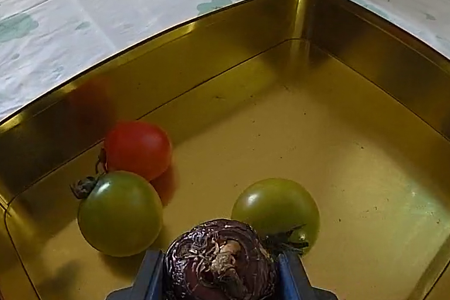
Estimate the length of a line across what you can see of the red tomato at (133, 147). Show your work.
Real size ~ 3.4 cm
Edges: (104, 139), (171, 159)
Apparent size = sqrt((171 - 104)**2 + (159 - 139)**2) = 70 px
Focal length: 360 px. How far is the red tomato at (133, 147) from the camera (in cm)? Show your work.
Distance = focal length * real size / apparent size = 360 * 3.4 / 70 = 17.5 cm
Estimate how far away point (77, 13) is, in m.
0.285
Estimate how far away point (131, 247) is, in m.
0.141
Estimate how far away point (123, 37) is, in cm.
25.8
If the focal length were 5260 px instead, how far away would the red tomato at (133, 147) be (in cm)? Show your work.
Distance = focal length * real size / apparent size = 5260 * 3.4 / 70 = 255.5 cm
